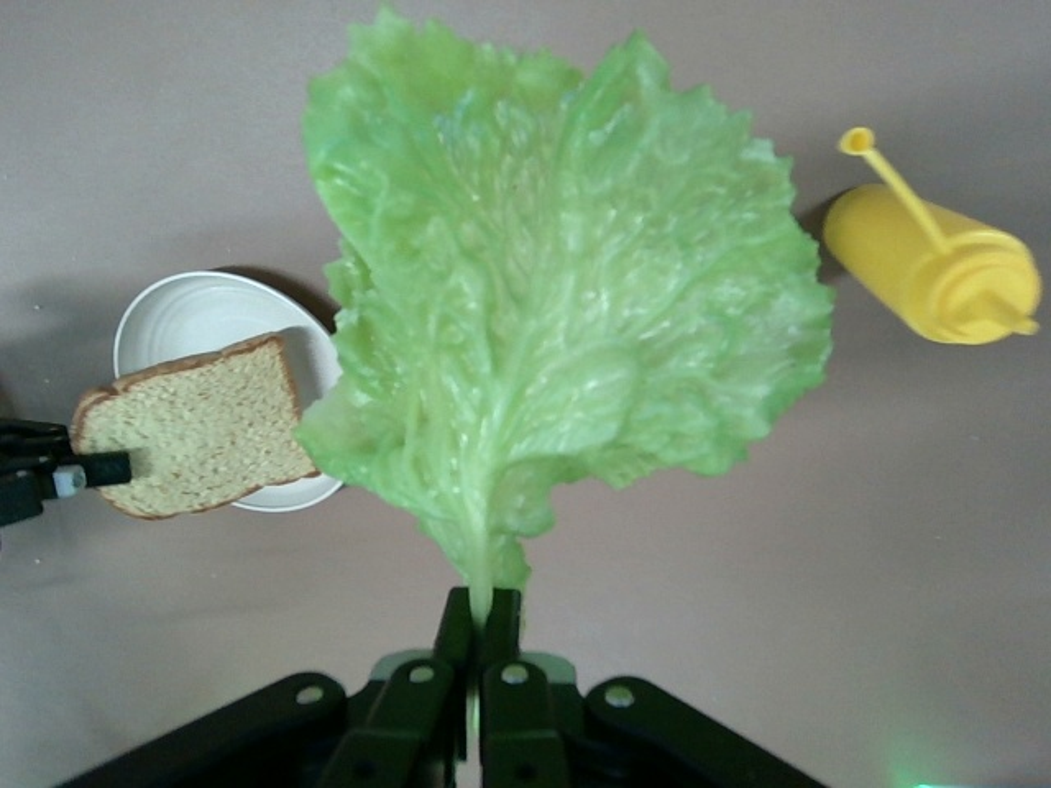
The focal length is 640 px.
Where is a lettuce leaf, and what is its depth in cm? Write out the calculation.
Position in the image: (578, 291)
Opposite edges: (319, 77), (715, 473)
Size in the image = sqrt((715 - 319)^2 + (473 - 77)^2) = 560 px
Actual size: about 11.2 cm
Distance from the camera = focal length * actual size / size in the image = 640 * 11.2 / 560 = 12.8 cm
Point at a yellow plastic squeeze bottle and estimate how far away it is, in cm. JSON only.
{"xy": [958, 278], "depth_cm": 24.3}
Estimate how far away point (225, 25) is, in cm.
38.6
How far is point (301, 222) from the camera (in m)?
0.432
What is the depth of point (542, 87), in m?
0.115
